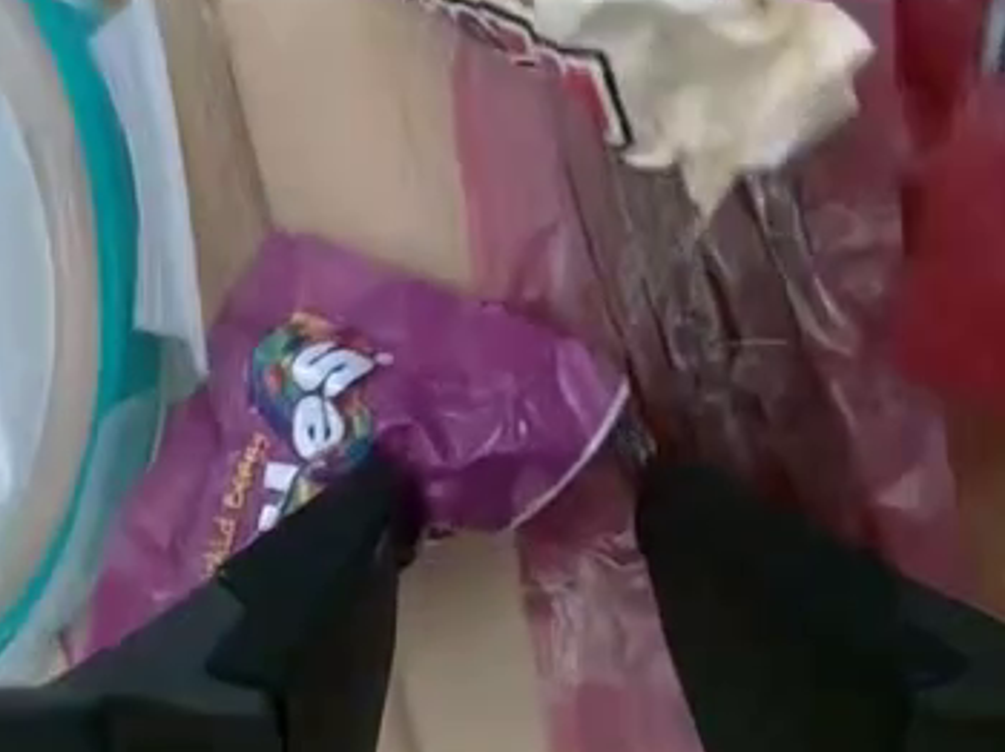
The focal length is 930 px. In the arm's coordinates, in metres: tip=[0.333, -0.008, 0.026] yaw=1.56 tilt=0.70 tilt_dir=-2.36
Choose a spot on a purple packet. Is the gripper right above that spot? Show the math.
Purple packet: at (389, 411)
Where the gripper would land: (567, 499)
Error right in the image ≈ -0.022 m
Error up in the image ≈ 0.012 m
Image right, in the arm's axes = (cos(yaw), sin(yaw)) = (cos(1.56), sin(1.56)) = (0.011, 1.000)
Image up, in the arm's axes = (-sin(yaw), cos(yaw)) = (-1.000, 0.011)
Move = error right × image right + error up × image up = -0.022 × (0.011, 1.000) + 0.012 × (-1.000, 0.011) = (-0.012, -0.022) m
New position = tip + move = (0.333, -0.008) + (-0.012, -0.022) = (0.321, -0.030) m
Distance to move = √((-0.012)² + (-0.022)²) = 0.025 m
Lined up (within 0.02 m)? 0.025 ≥ 0.02, so no
